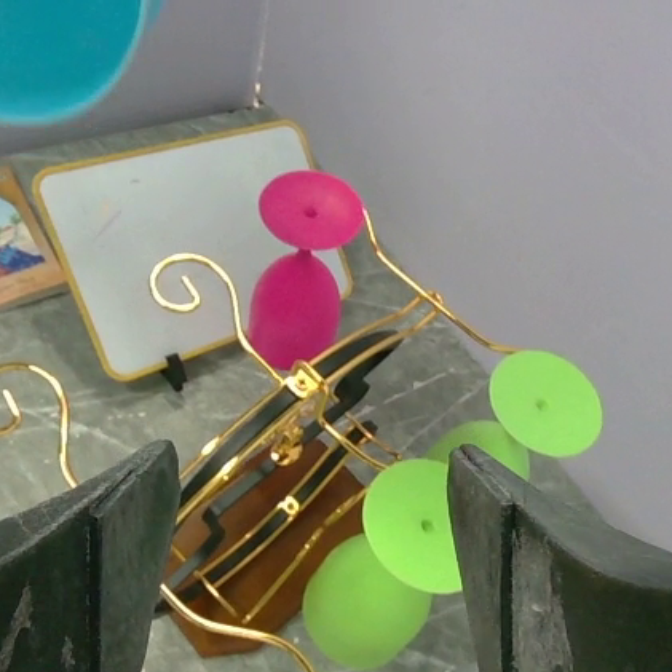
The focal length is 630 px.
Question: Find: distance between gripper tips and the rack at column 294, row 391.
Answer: Approximately 19.0 centimeters

